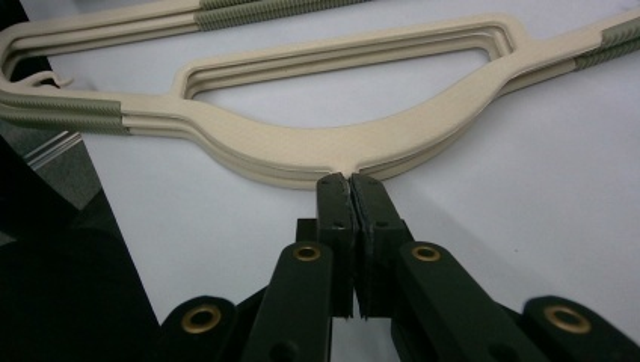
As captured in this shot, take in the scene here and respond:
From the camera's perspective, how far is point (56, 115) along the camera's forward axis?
16.4 centimetres

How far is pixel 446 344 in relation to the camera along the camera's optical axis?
49 millimetres

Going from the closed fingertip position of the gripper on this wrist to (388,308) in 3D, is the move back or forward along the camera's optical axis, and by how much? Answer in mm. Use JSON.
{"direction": "back", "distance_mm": 37}

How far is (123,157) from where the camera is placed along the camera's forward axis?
15.6 cm

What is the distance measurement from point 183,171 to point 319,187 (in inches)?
3.15

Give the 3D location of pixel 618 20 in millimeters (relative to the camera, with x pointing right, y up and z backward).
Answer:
(110, 59, -120)

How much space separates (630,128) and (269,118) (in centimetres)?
14.1

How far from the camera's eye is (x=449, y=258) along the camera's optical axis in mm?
67

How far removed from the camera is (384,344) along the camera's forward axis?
99 millimetres

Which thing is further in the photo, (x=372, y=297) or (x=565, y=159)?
(x=565, y=159)

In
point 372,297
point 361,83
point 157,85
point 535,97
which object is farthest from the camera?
point 157,85

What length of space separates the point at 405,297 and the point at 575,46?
11.1cm

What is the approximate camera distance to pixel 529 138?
12.4cm

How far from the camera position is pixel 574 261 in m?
0.101

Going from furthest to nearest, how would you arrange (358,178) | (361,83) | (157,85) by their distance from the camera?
(157,85) > (361,83) > (358,178)

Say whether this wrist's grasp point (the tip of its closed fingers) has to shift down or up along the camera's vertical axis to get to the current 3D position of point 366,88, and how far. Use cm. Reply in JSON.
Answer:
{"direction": "up", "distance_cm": 4.9}

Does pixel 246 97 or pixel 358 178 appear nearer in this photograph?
pixel 358 178

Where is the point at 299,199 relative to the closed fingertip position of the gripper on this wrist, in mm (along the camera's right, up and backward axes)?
(-16, 0, -3)

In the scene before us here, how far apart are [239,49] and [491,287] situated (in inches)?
6.45

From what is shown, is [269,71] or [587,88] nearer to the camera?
[587,88]

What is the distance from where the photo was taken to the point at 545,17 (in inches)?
5.97

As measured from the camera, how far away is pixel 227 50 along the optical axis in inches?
7.13

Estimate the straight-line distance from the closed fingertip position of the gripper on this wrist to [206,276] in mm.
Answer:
58

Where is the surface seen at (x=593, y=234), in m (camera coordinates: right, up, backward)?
(0.087, -0.017, -0.104)

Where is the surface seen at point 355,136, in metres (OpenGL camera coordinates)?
(0.012, 0.015, -0.108)

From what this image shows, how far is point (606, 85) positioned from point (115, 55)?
0.801 ft
